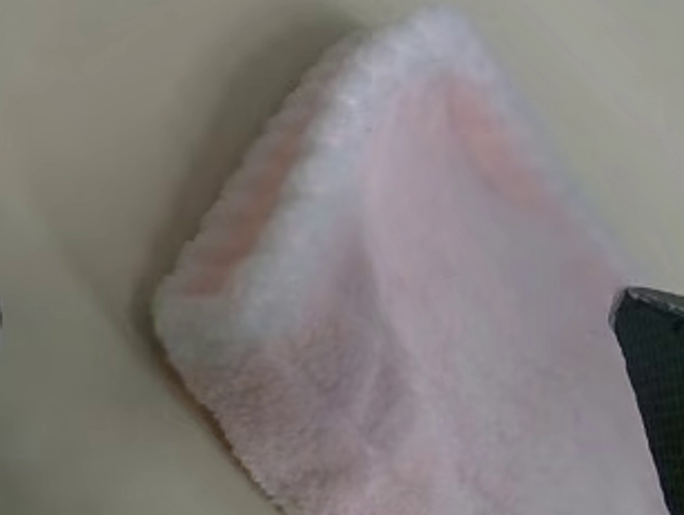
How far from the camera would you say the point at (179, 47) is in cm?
Approximately 14.1 cm
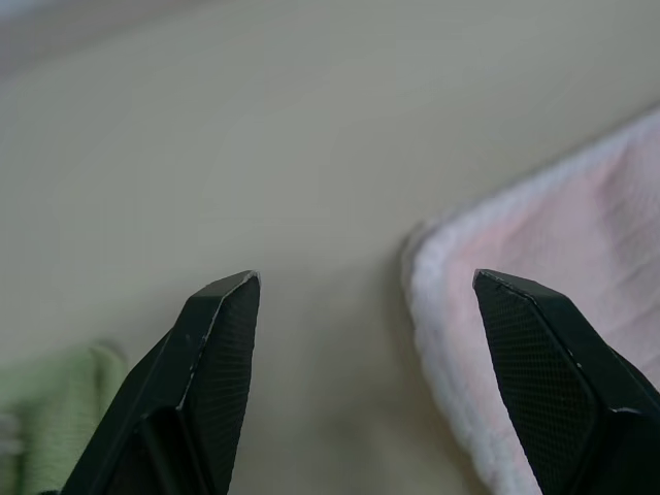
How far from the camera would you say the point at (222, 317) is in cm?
Approximately 7.5 cm
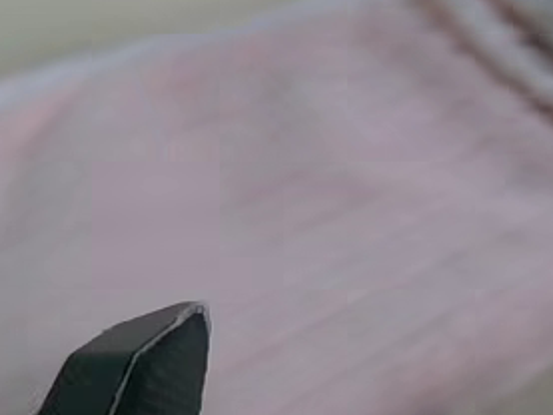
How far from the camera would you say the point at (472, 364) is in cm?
Approximately 13.7 cm
